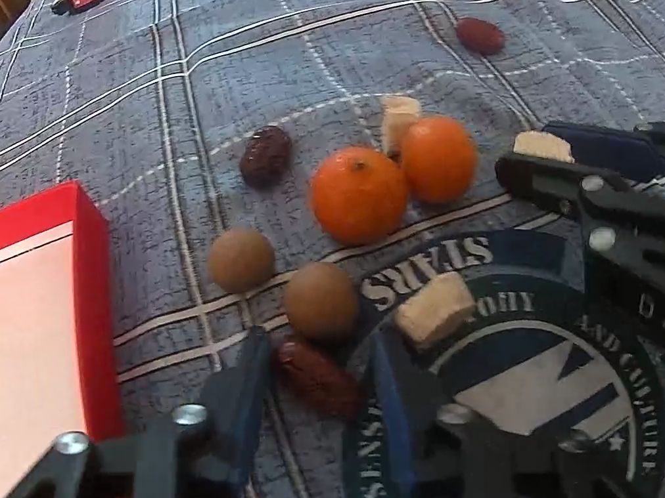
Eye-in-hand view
In image terms, which way, left or right, should the gripper shift to go from the red fruit at (481, 36) over to the orange fruit at (357, 193)? Answer: Left
Which half, top or bottom, does the red fruit at (481, 36) occupy after the frame is given a three-quarter turn clockwise? Answer: Top
If a sonar at the camera pinged, whose echo would come back first, the red fruit at (481, 36) or the orange fruit at (357, 193)? Answer: The orange fruit
